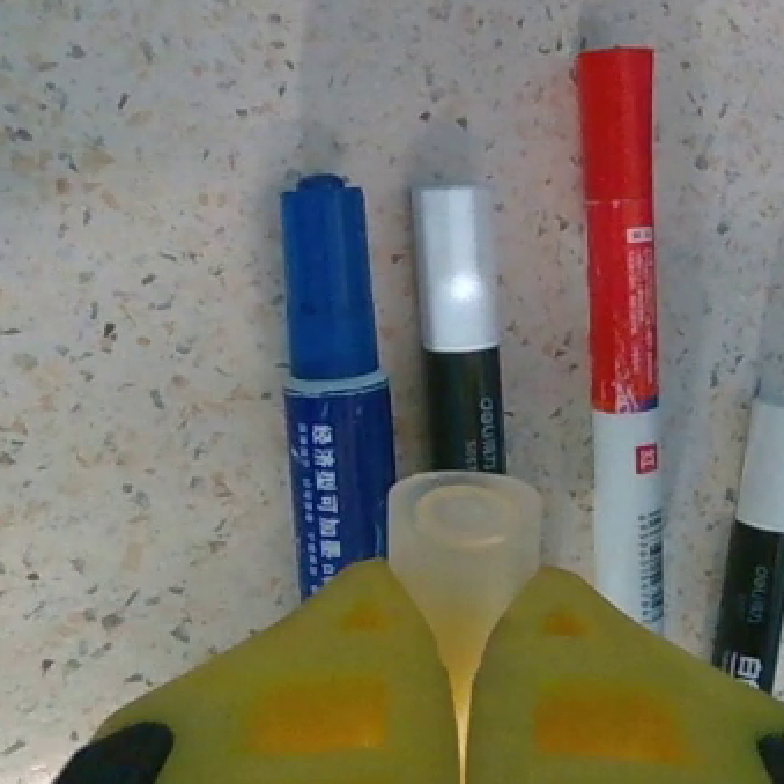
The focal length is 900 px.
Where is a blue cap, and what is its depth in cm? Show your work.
Position in the image: (327, 274)
Opposite edges: (319, 177), (335, 377)
Size in the image = √((335 - 319)² + (377 - 177)²) = 201 px
True size ≈ 3.4 cm
Depth = focal length × true size / size in the image = 900 × 3.4 / 201 = 15.2 cm
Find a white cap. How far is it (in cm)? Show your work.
Position in the image: (456, 278)
Opposite edges: (451, 186), (461, 350)
Size in the image = √((461 - 451)² + (350 - 186)²) = 164 px
True size ≈ 3.0 cm
Depth = focal length × true size / size in the image = 900 × 3.0 / 164 = 16.5 cm
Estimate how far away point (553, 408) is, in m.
0.199
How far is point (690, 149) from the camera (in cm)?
21.1
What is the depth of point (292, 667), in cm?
7.2
